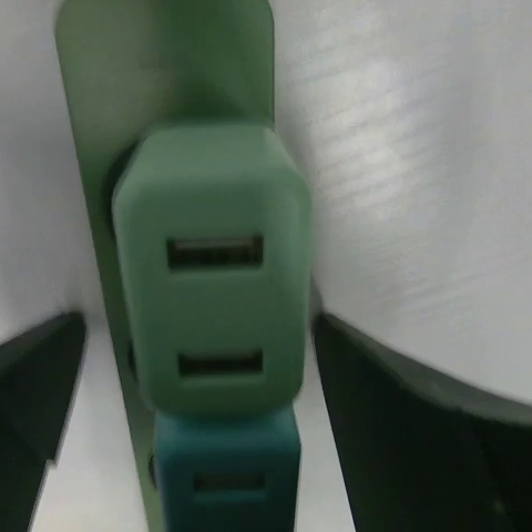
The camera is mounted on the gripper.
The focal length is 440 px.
Sorting the teal plug at <223, 477> and the green power strip at <167, 67> by pixel row counted from the top, largest first, which ends up first in the list: the green power strip at <167, 67> or the teal plug at <223, 477>?
A. the green power strip B. the teal plug
=> B
If something struck the green power strip at <167, 67> on its right as seen in the photo, would the green power strip at <167, 67> move toward the middle or the edge of the frame?
A. the middle B. the edge
=> B
Turn the image upside down: which of the green plug at <212, 266> or the teal plug at <223, 477> would now appear higher?
A. the teal plug B. the green plug
=> A
